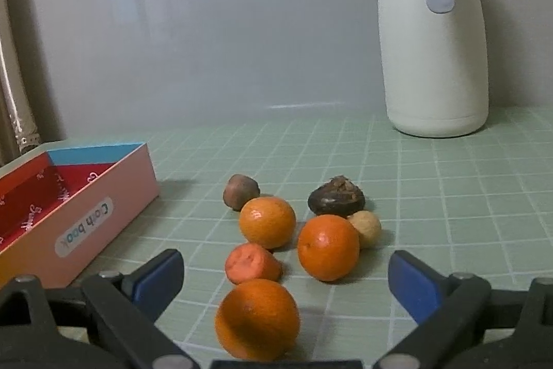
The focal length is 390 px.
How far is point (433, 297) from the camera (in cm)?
9.6
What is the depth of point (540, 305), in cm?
7.0
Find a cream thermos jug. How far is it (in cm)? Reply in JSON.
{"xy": [433, 29], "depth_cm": 35.7}
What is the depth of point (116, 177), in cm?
31.9
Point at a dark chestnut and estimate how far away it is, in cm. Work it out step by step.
Pixel: (338, 202)
Opposite edges: (312, 212), (359, 187)
Span in the image = sqrt((359 - 312)^2 + (212 - 187)^2) = 53 px
Real span ≈ 4.0 cm
Depth = focal length * real span / span in the image = 390 * 4.0 / 53 = 29.4 cm
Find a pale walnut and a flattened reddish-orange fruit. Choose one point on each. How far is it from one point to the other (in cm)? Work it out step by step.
Pale walnut: at (365, 228), depth ≈ 23.9 cm
Flattened reddish-orange fruit: at (251, 263), depth ≈ 22.5 cm
Difference in the image plane ≈ 7.4 cm
Depth difference = 23.9 - 22.5 = 1.4 cm
Distance = sqrt(difference in the image plane^2 + depth difference^2) = sqrt(7.4^2 + 1.4^2) = 7.5 cm
